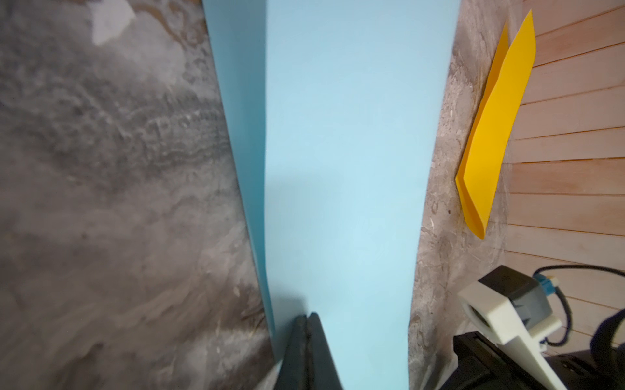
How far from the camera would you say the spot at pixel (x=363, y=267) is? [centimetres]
11.0 centimetres.

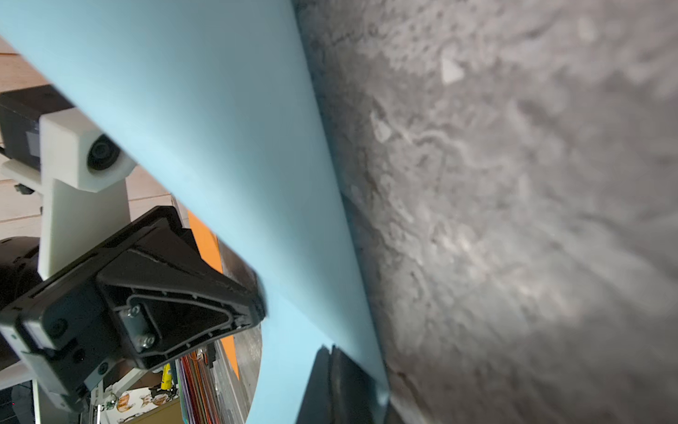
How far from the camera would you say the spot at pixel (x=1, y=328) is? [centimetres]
13.6 centimetres.

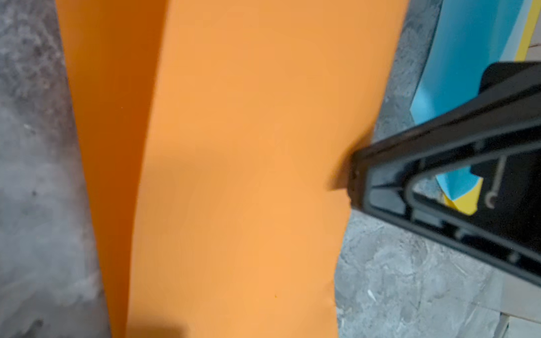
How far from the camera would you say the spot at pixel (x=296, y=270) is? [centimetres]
12.3 centimetres.

